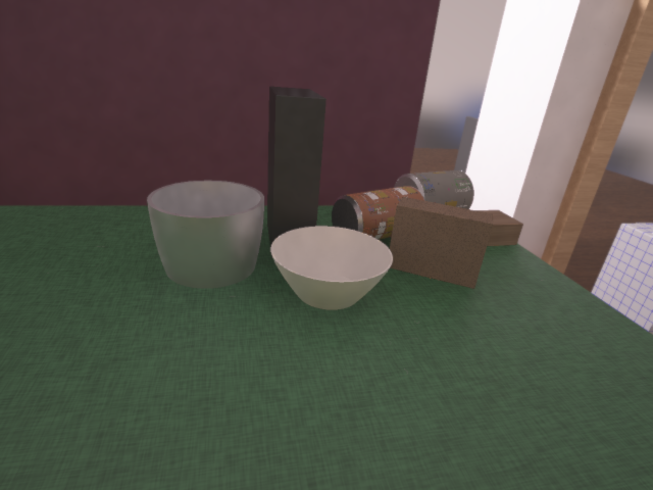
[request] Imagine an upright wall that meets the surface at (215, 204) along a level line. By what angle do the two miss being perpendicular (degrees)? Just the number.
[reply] 85
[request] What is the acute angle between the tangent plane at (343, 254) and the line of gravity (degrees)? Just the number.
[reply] 31
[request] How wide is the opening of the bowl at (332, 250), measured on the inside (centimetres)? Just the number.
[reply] 11.8
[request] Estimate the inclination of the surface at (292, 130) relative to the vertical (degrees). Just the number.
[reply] 0
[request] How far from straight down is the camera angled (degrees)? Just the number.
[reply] 64
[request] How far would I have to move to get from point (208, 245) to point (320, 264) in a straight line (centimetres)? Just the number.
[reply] 12.9
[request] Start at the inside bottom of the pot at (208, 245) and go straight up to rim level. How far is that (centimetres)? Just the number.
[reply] 7.6
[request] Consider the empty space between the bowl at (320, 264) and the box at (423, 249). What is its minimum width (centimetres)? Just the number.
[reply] 3.3
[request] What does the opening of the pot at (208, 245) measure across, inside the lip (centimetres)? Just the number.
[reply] 10.7
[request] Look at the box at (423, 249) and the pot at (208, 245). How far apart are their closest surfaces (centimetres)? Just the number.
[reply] 14.5
